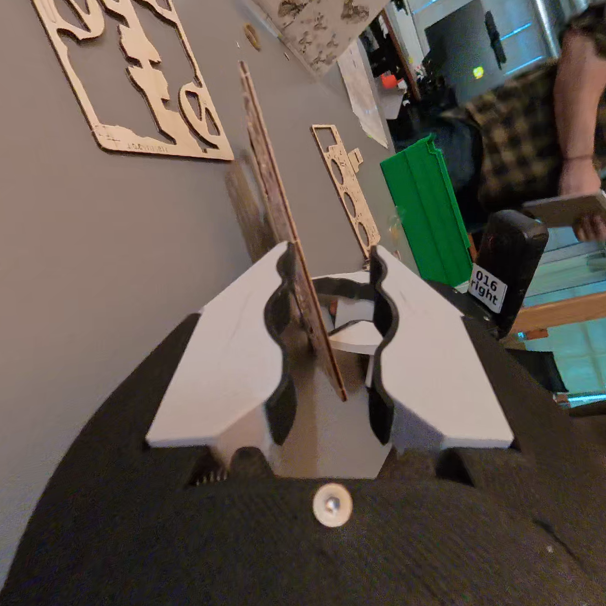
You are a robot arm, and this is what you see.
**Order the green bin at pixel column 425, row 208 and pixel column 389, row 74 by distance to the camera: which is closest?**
The green bin at pixel column 425, row 208.

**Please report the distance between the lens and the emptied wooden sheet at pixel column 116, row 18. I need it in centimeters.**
16.9 centimeters.

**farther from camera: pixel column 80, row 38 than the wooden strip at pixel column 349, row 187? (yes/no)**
No.

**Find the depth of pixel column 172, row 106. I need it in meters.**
0.187 meters.

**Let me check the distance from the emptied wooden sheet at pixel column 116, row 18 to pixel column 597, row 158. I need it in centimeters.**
114.1 centimeters.

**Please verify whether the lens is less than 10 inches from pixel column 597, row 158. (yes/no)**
No.

